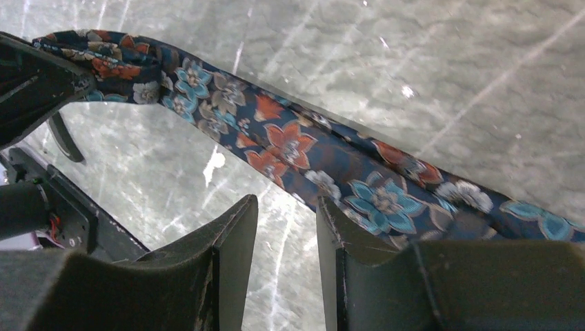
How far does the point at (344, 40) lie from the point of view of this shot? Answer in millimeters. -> approximately 172 mm
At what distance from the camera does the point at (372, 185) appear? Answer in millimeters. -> approximately 159 mm
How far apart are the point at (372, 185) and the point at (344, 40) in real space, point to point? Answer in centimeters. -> approximately 8.4 cm
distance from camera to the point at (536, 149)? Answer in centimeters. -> approximately 13.7 cm
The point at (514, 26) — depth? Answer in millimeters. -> approximately 133 mm
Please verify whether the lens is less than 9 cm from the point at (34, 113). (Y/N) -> N
